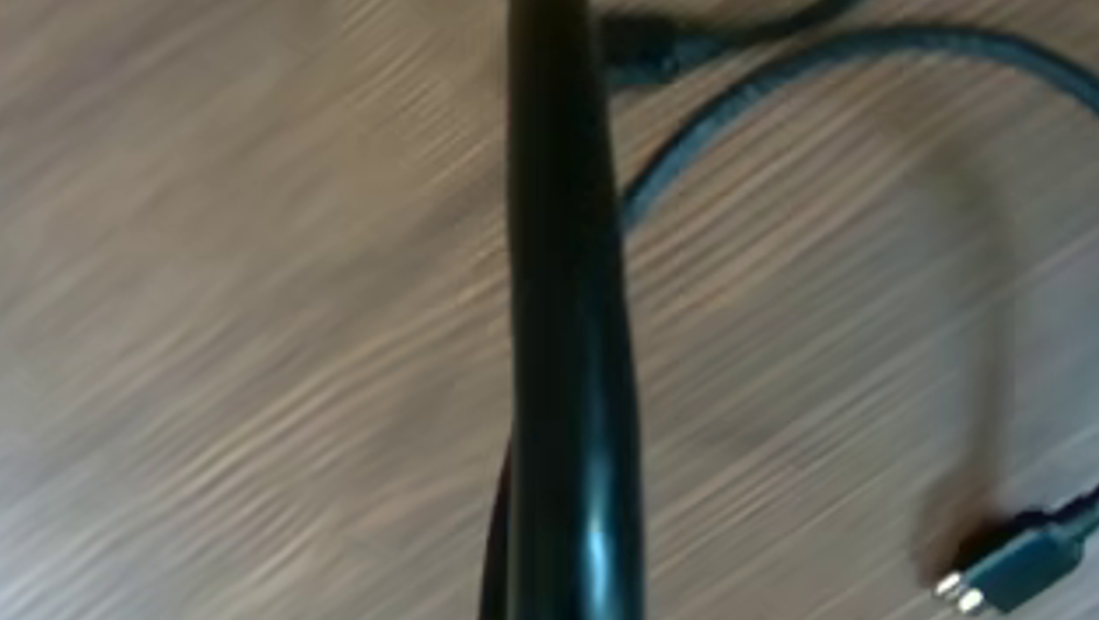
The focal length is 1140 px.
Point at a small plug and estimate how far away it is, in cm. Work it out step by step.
Location: (1013, 562)
Edges: (952, 604), (1060, 527)
Size in pixels = sqrt((1060 - 952)^2 + (604 - 527)^2) = 133 px
Actual size ≈ 2.7 cm
Depth = focal length * actual size / size in pixels = 1140 * 2.7 / 133 = 23.1 cm
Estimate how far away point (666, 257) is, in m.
0.231
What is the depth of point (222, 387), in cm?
22.4
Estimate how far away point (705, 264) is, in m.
0.232
